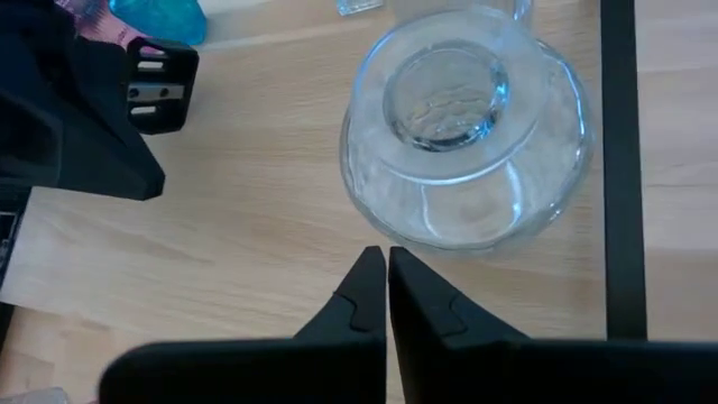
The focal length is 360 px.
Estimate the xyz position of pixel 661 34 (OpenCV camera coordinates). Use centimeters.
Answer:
(24.8, -13.5, 29.4)

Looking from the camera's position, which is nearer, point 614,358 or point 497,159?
point 614,358

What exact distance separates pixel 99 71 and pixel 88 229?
0.536 feet

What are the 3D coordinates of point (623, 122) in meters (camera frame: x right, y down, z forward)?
(0.097, -0.028, 0.131)

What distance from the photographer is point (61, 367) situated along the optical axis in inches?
17.91

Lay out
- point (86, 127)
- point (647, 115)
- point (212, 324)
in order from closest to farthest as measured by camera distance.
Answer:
point (86, 127) < point (212, 324) < point (647, 115)

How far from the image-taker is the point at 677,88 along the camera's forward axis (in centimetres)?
28.2

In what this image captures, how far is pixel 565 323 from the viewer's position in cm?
15.3

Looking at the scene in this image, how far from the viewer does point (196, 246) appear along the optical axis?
23.3 centimetres

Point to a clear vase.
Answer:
[466, 141]

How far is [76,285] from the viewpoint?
10.40 inches

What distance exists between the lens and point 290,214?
21.3 cm

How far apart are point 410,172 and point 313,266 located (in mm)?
80

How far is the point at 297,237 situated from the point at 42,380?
1.612 feet

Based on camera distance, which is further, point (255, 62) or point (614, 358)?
point (255, 62)

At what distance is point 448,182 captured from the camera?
155mm

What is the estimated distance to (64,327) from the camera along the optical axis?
46.8cm

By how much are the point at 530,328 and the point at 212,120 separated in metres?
0.23
